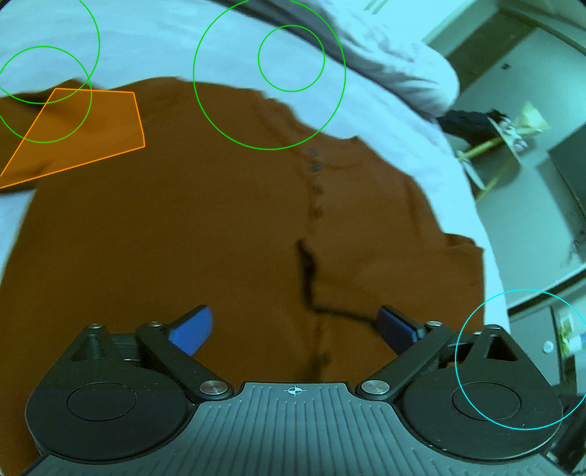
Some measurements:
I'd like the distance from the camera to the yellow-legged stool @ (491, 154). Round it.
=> about 177 cm
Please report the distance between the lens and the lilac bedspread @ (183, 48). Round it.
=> about 31 cm
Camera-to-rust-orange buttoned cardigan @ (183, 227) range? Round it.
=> about 19 cm
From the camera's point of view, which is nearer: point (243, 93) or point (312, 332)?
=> point (312, 332)
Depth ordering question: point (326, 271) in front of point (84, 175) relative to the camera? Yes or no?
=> no
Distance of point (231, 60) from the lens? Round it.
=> about 35 cm
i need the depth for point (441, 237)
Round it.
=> about 39 cm
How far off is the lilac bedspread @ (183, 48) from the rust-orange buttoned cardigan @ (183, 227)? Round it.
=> about 32 cm
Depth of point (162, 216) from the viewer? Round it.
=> about 19 cm
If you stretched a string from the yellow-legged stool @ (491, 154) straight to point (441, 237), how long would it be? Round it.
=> about 211 cm
